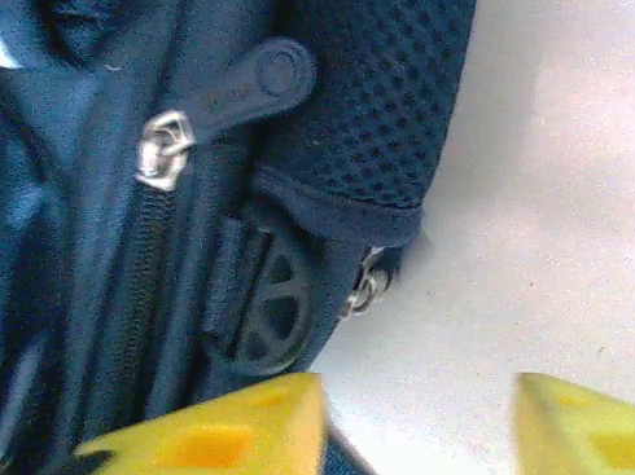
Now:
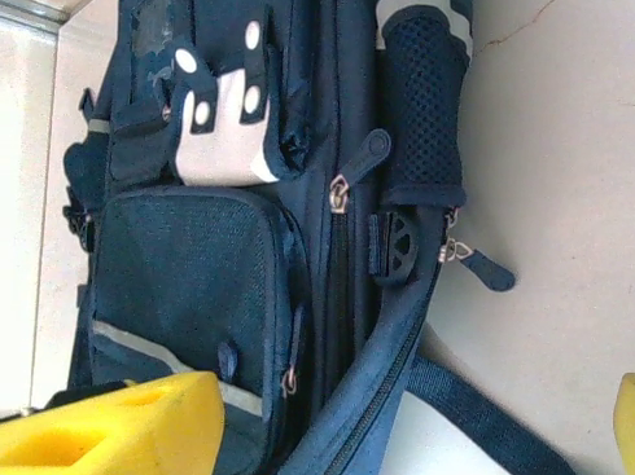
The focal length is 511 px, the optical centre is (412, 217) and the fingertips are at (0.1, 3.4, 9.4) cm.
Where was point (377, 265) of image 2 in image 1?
[221, 322]
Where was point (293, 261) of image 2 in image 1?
[32, 241]
